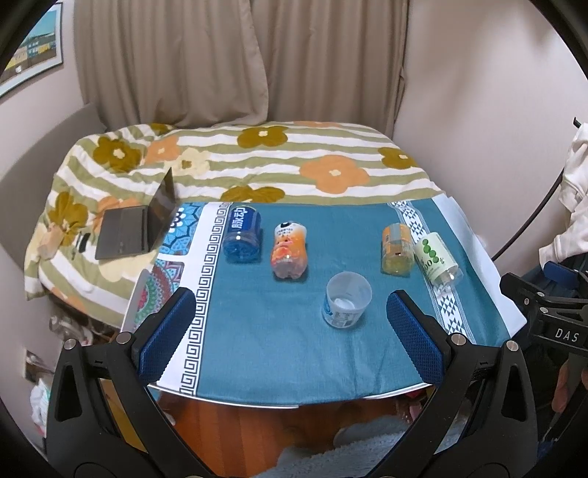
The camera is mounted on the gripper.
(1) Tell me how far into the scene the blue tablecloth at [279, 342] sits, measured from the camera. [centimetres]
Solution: I'd say 29.7 centimetres.
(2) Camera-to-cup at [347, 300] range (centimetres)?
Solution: Roughly 32.7 centimetres from the viewpoint.
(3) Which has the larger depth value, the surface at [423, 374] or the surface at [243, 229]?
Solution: The surface at [243, 229] is further.
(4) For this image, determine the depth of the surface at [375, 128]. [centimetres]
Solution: I'd say 145.5 centimetres.
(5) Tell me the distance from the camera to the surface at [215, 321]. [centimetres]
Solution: Roughly 31.4 centimetres.
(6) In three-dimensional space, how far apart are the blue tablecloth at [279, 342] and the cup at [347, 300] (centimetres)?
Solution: Just about 12.1 centimetres.
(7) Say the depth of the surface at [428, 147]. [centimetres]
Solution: Around 105.4 centimetres.
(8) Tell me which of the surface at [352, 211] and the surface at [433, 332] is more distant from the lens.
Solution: The farther one is the surface at [352, 211].
